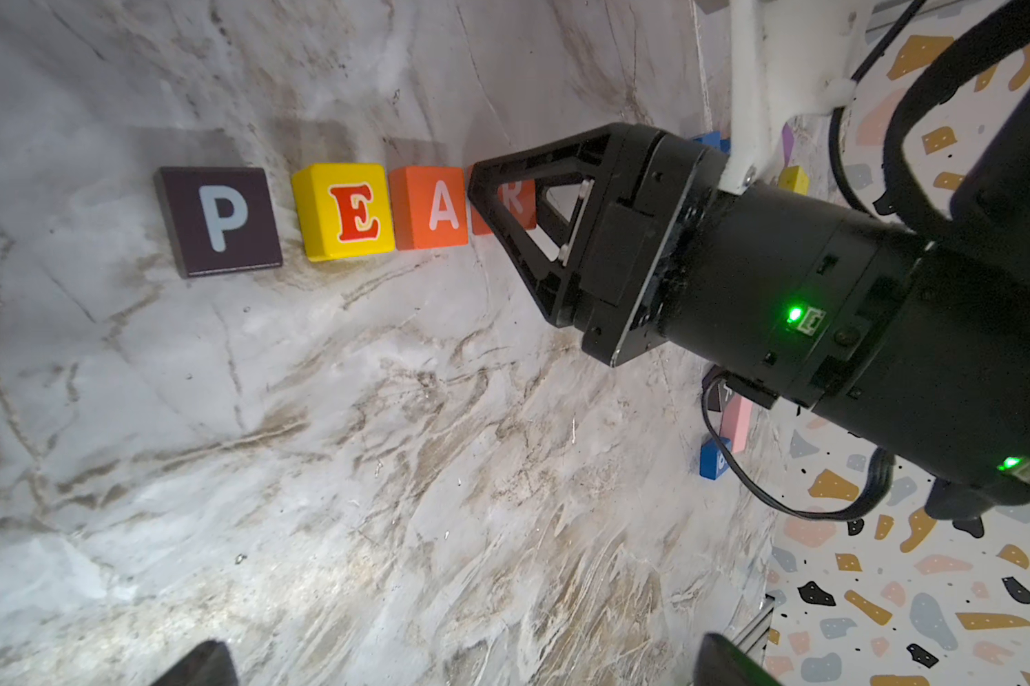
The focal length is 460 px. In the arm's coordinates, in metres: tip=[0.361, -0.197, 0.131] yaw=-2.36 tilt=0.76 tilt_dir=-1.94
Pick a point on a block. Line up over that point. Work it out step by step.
Block: at (341, 194)
Where the gripper would land: (270, 492)
Gap right in the picture ≈ 0.024 m
Gap up in the picture ≈ 0.103 m
Picture right, in the arm's axes = (cos(yaw), sin(yaw)) = (cos(-2.36), sin(-2.36)) = (-0.710, -0.704)
Picture up, in the arm's axes = (-sin(yaw), cos(yaw)) = (0.704, -0.710)
Move = gap right × picture right + gap up × picture up = 0.024 × (-0.710, -0.704) + 0.103 × (0.704, -0.710) = (0.055, -0.090) m
Goal = tip + move = (0.361, -0.197) + (0.055, -0.090) = (0.416, -0.287) m
Distance to move = √(0.055² + (-0.090)²) = 0.105 m
Lined up before the move (within 0.02 m)? 0.105 ≥ 0.02, so no
